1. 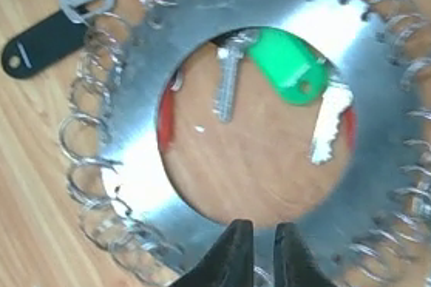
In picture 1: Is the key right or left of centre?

right

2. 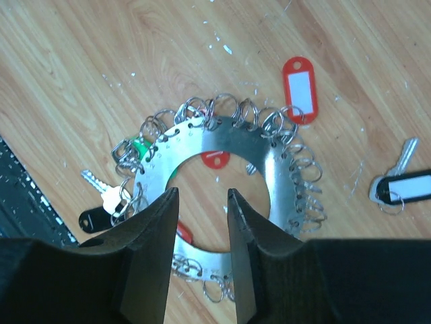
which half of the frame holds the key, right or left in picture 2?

left

